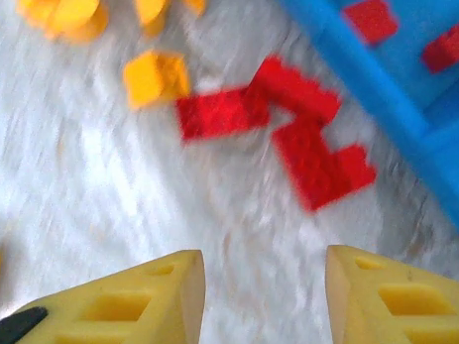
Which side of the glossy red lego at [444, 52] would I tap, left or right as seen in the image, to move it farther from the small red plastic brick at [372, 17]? left
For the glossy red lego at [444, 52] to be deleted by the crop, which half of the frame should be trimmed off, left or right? right
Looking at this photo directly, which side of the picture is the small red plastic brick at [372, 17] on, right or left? right
